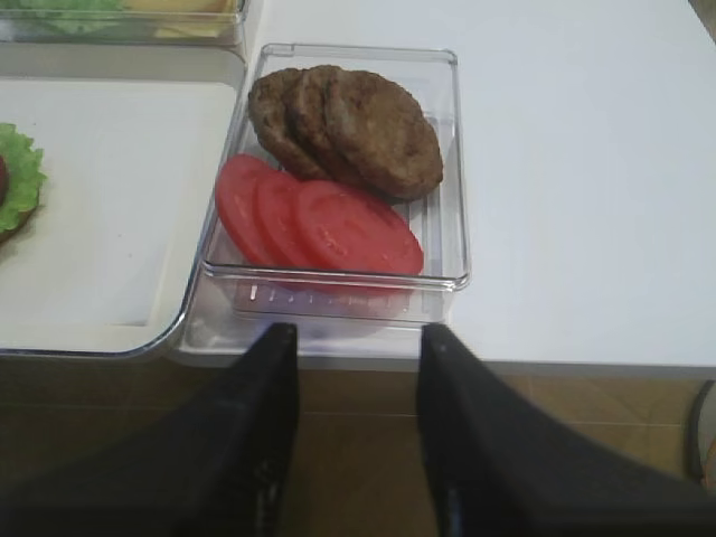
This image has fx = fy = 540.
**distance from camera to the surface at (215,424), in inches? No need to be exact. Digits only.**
3

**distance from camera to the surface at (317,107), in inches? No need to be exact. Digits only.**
13

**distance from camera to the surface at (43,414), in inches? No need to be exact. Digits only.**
43

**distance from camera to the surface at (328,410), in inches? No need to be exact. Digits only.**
43

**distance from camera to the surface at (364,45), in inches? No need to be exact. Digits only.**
18

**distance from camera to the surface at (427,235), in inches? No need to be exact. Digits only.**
13

